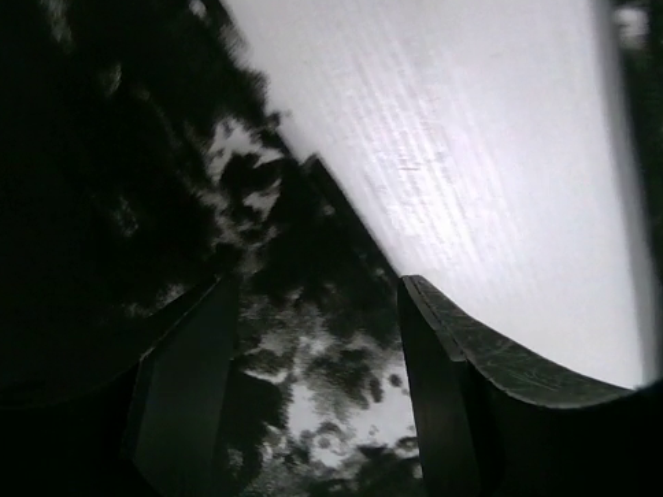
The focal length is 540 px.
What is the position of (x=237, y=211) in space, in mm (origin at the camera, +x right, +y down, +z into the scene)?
(-26, -10, 150)

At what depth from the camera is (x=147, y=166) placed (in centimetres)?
13.8

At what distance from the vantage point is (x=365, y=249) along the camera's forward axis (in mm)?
168

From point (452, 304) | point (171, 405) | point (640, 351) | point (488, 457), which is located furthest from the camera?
point (640, 351)

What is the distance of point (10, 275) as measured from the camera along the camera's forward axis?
0.138m

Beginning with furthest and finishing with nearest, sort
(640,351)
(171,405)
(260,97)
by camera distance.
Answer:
(640,351)
(260,97)
(171,405)

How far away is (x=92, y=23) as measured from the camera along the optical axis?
12.2cm

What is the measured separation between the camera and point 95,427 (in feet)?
0.215

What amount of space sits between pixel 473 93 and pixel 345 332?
85 mm

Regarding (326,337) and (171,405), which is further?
(326,337)

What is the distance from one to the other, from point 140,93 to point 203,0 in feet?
0.091

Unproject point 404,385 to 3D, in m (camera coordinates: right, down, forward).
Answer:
(0.026, 0.049, 0.194)

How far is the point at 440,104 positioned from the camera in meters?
0.159

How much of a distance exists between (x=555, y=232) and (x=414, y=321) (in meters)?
0.094

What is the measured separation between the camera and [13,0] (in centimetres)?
11.6

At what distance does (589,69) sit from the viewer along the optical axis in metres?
0.171

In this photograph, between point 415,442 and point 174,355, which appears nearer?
point 174,355

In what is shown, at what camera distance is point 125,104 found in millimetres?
131

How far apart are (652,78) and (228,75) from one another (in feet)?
0.471

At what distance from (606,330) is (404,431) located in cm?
9.2

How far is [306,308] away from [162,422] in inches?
3.25

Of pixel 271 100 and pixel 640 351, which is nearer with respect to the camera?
pixel 271 100

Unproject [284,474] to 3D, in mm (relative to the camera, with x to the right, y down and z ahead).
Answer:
(-17, 80, 193)
